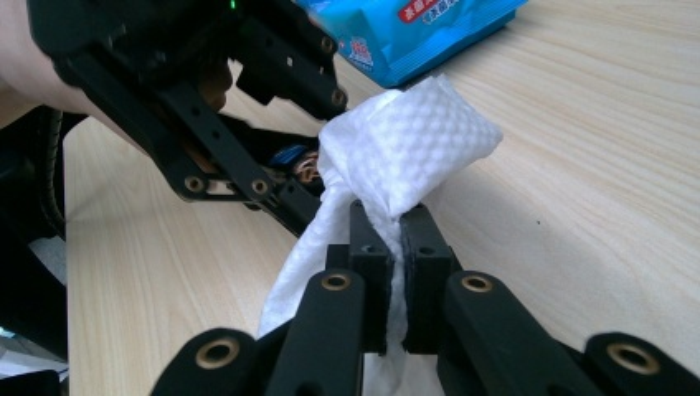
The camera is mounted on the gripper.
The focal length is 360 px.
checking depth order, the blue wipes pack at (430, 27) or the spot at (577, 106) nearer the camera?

the spot at (577, 106)

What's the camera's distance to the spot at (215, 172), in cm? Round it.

13 centimetres

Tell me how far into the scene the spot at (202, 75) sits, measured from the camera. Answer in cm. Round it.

16 centimetres

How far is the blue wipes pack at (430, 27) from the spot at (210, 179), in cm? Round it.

19 centimetres

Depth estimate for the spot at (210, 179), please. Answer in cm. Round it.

13 centimetres

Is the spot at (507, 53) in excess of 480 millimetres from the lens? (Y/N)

N

